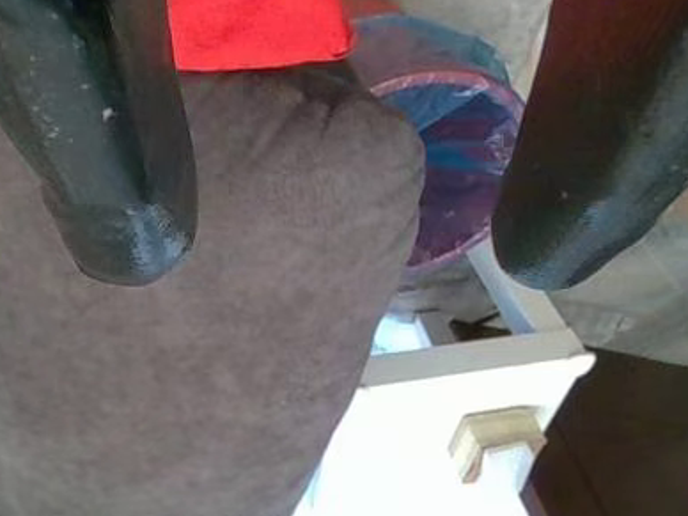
distance from the surface at <658, 121> to the surface at <346, 328>?
[A] 53.8 centimeters
[B] 89.5 centimeters
[C] 32.3 centimeters
[D] 148.8 centimeters
C
Find the depth of the surface at <227, 2>.
[A] 65.2 centimeters
[B] 29.7 centimeters
[C] 13.6 centimeters
[D] 142.9 centimeters
B
distance from camera to the surface at <346, 328>?
[A] 22.0 centimeters
[B] 38.4 centimeters
B
